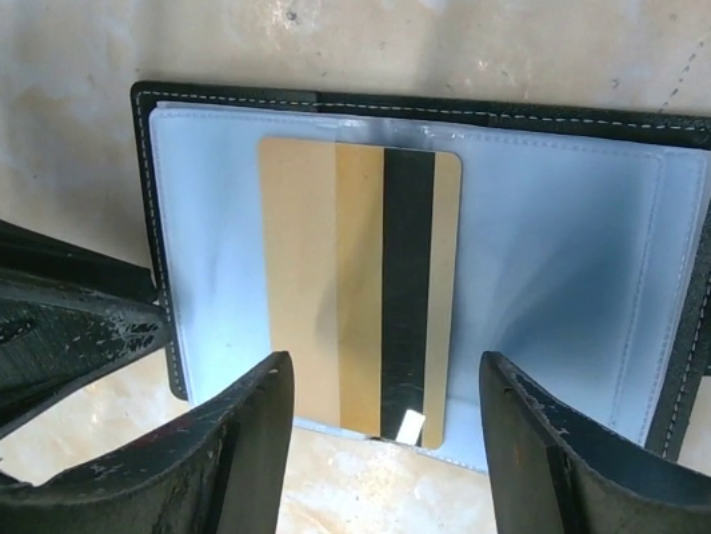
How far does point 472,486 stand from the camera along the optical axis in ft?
0.59

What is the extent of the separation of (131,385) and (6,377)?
71 millimetres

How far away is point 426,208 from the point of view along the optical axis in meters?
0.14

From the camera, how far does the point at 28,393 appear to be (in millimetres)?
156

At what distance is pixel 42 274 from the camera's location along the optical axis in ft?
0.55

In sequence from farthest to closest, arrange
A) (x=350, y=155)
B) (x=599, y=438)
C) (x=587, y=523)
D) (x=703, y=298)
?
(x=350, y=155) > (x=703, y=298) > (x=599, y=438) > (x=587, y=523)

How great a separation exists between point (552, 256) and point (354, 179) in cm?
5.2

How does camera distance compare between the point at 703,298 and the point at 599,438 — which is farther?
the point at 703,298

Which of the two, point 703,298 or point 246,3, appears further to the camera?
point 246,3

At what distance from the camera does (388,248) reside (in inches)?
5.81

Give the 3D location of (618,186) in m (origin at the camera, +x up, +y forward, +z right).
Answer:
(0.018, 0.121, 0.057)

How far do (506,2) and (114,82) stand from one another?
113mm

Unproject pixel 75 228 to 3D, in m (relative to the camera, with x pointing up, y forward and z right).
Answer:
(0.013, 0.200, -0.093)

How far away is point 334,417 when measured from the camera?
0.572 feet

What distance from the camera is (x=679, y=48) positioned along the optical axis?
4.59 inches

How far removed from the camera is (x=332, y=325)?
16.2 cm

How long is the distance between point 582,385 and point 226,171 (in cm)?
10.8

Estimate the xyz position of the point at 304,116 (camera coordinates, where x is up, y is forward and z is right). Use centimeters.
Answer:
(3.7, 14.6, -1.2)

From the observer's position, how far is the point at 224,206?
16.1 cm

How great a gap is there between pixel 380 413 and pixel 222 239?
67 millimetres

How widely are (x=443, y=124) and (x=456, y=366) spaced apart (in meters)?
0.06

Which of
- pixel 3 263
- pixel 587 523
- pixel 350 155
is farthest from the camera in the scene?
pixel 3 263

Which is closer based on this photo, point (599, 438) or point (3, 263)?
point (599, 438)
